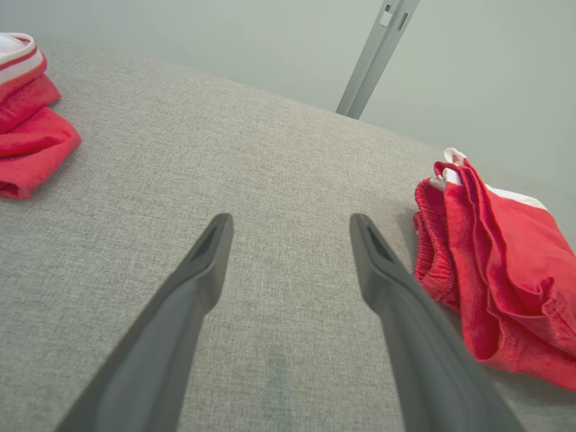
- the spot at <288, 252> depth estimate (centimetres): 19.8
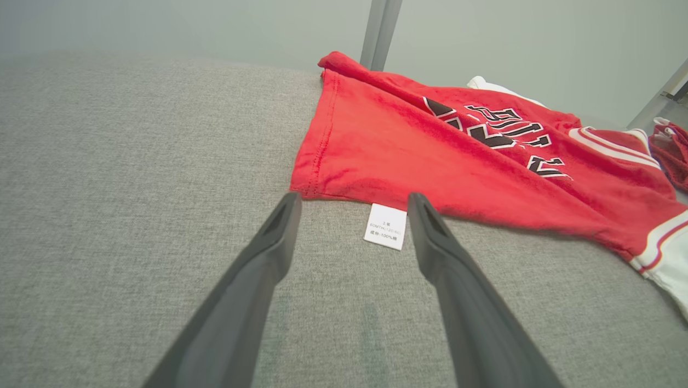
- the spot at <345, 64> depth estimate (centimetres): 36.0
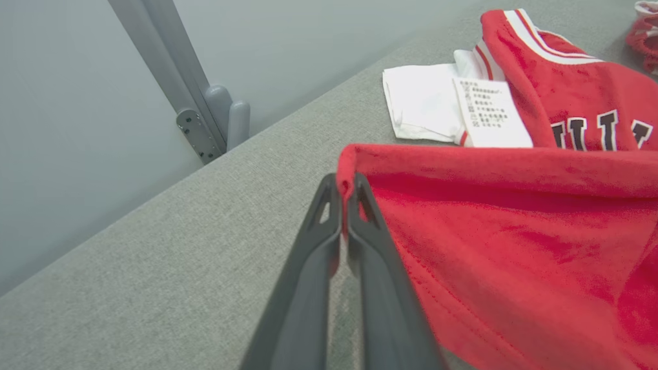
- the spot at <365, 130> depth estimate (centimetres): 27.4
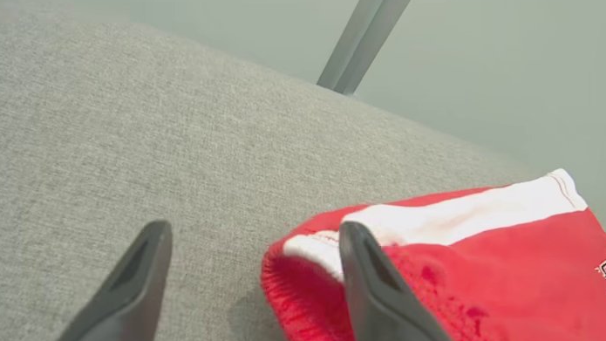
- the spot at <10, 105> depth estimate (centimetres): 18.2
